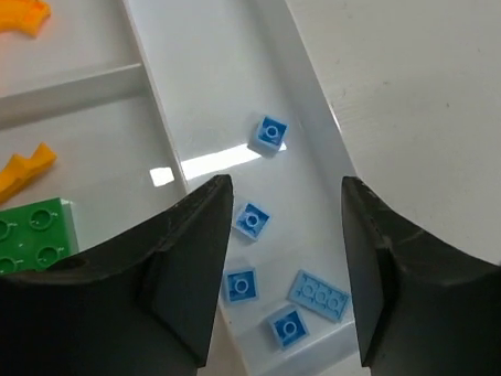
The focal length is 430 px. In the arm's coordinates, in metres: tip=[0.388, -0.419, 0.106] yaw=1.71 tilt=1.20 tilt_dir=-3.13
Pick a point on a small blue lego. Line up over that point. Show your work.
Small blue lego: at (238, 281)
Where the gripper would land: (249, 214)
Offset right in the image ~ -0.004 m
Offset up in the image ~ -0.034 m
Image right, in the arm's axes = (cos(yaw), sin(yaw)) = (cos(1.71), sin(1.71)) = (-0.139, 0.990)
Image up, in the arm's axes = (-sin(yaw), cos(yaw)) = (-0.990, -0.139)
Move = offset right * image right + offset up * image up = -0.004 * (-0.139, 0.990) + (-0.034) * (-0.990, -0.139) = (0.034, 0.001) m
Target = tip + move = (0.388, -0.419) + (0.034, 0.001) = (0.422, -0.418) m
Length of the move = sqrt(0.034**2 + 0.001**2) = 0.034 m
Lined up to begin with (within 0.02 m)? 0.034 >= 0.02, so no
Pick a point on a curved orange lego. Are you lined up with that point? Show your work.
Curved orange lego: at (21, 170)
Where the gripper would land: (249, 214)
Offset right in the image ~ -0.102 m
Offset up in the image ~ 0.013 m
Image right, in the arm's axes = (cos(yaw), sin(yaw)) = (cos(1.71), sin(1.71)) = (-0.139, 0.990)
Image up, in the arm's axes = (-sin(yaw), cos(yaw)) = (-0.990, -0.139)
Move = offset right * image right + offset up * image up = -0.102 * (-0.139, 0.990) + 0.013 * (-0.990, -0.139) = (0.001, -0.103) m
Target = tip + move = (0.388, -0.419) + (0.001, -0.103) = (0.389, -0.522) m
Length of the move = sqrt(0.001**2 + (-0.103)**2) = 0.103 m
Lined up (within 0.02 m)? 0.103 >= 0.02, so no
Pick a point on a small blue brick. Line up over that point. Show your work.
Small blue brick: at (310, 291)
Where the gripper would land: (249, 214)
Offset right in the image ~ 0.036 m
Offset up in the image ~ -0.039 m
Image right, in the arm's axes = (cos(yaw), sin(yaw)) = (cos(1.71), sin(1.71)) = (-0.139, 0.990)
Image up, in the arm's axes = (-sin(yaw), cos(yaw)) = (-0.990, -0.139)
Move = offset right * image right + offset up * image up = 0.036 * (-0.139, 0.990) + (-0.039) * (-0.990, -0.139) = (0.034, 0.041) m
Target = tip + move = (0.388, -0.419) + (0.034, 0.041) = (0.422, -0.378) m
Length of the move = sqrt(0.034**2 + 0.041**2) = 0.053 m
Lined up to begin with (within 0.02 m)? 0.053 >= 0.02, so no
